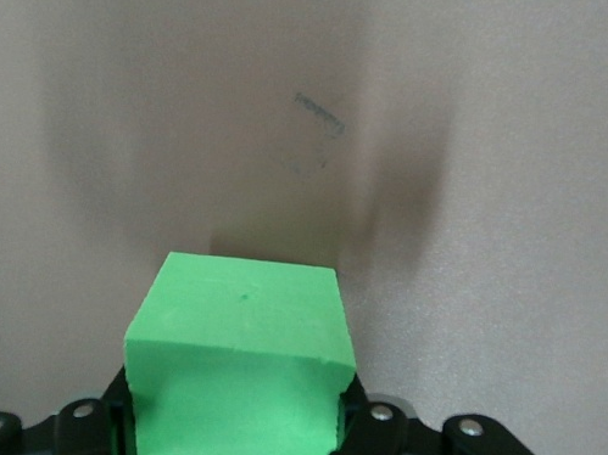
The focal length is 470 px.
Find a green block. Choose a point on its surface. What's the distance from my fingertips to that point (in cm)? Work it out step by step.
Where the fingertips would meet: at (241, 385), depth ≈ 16.4 cm
Green block: at (240, 365), depth ≈ 12.0 cm
Forward = object depth - fingertip depth = 12.0 - 16.4 = -4.4 cm
Right of the fingertips ≈ 0.3 cm
Down from the fingertips ≈ -2.2 cm
Straight-line distance = sqrt(forward^2 + right^2 + down^2) = sqrt((-4.4)^2 + 0.3^2 + (-2.2)^2) = 4.9 cm
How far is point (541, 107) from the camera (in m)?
0.147
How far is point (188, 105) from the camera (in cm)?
17.0
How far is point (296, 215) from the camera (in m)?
0.172
